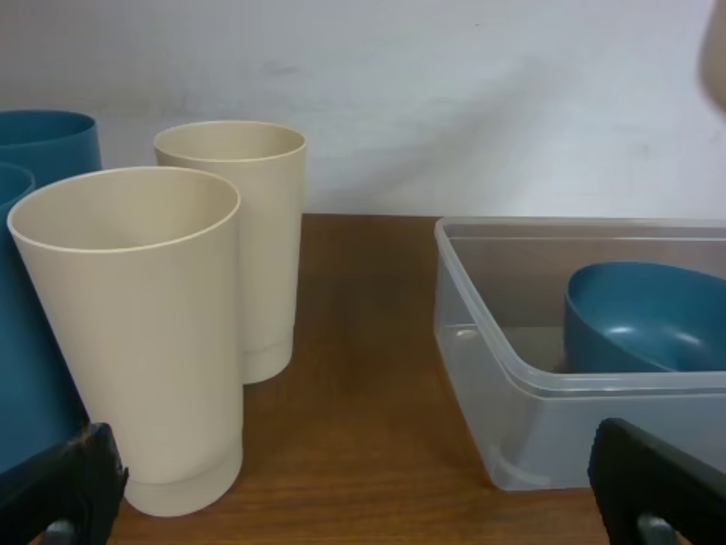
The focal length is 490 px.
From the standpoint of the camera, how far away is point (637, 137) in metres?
0.61

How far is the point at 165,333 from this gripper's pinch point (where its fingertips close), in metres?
0.12

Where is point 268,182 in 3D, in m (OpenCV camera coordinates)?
(-0.052, -0.050, 0.272)

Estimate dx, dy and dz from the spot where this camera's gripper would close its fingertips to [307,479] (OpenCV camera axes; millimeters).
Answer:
(-31, 87, 190)

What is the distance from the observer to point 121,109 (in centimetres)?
55.1

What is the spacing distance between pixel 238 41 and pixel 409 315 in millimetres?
348

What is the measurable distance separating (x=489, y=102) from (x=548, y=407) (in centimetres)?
43.8

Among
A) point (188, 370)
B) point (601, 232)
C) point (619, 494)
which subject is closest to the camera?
point (619, 494)

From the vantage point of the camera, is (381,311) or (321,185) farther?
(321,185)

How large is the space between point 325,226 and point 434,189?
150mm

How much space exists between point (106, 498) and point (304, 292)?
1.233ft

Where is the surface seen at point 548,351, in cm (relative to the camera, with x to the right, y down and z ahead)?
(15.2, 6.5, 40.3)

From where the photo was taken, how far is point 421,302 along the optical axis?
1.507 feet

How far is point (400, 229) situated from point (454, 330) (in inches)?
10.96

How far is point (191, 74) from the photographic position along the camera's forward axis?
0.54 meters

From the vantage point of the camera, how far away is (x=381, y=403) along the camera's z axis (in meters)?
0.34

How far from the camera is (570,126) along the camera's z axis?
60.2 cm

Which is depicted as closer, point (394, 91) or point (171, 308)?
point (171, 308)

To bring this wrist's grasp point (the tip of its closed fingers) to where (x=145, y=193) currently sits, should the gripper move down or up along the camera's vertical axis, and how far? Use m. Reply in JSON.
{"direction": "up", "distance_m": 0.074}

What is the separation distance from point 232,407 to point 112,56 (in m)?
0.46

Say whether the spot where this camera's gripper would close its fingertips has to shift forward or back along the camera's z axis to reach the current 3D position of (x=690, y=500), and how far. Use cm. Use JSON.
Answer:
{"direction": "back", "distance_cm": 2.7}

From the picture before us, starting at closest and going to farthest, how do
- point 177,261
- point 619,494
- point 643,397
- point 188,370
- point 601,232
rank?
1. point 619,494
2. point 177,261
3. point 188,370
4. point 643,397
5. point 601,232

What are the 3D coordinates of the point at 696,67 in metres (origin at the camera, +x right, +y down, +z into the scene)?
(0.395, -0.243, 0.578)

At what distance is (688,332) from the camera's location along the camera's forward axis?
0.40 m

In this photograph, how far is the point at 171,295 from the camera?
0.18 m

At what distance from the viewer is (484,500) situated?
281 millimetres

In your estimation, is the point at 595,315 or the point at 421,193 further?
the point at 421,193
